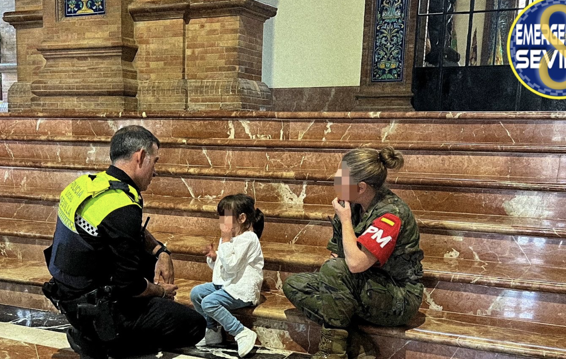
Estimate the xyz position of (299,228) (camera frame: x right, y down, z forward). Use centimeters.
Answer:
(11, 35, 390)

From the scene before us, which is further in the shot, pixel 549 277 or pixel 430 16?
pixel 430 16

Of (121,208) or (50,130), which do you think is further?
(50,130)

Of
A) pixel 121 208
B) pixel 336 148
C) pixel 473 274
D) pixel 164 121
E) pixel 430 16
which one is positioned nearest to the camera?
pixel 121 208

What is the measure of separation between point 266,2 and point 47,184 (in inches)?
193

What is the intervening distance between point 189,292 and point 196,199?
1079mm

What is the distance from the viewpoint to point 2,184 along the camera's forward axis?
5274 millimetres

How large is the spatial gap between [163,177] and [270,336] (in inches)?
79.2

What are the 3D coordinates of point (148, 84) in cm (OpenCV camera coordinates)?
(-161, -113, 657)

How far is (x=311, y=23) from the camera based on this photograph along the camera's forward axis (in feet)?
27.2

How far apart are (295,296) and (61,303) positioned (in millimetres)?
1178

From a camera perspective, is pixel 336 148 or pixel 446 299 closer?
pixel 446 299

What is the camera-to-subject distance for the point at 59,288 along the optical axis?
9.11 feet

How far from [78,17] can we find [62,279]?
491 centimetres

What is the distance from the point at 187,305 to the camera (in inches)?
129

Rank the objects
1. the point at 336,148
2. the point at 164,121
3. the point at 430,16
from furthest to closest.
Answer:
the point at 430,16 → the point at 164,121 → the point at 336,148

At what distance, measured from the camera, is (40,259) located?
433 cm

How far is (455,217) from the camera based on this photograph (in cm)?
365

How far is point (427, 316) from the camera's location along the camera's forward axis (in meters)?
3.07

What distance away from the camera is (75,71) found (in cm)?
674

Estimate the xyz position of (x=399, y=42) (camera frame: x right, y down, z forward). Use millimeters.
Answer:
(1697, -1991, 8013)

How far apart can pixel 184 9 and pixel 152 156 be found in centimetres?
392

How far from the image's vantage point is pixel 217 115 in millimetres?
5213
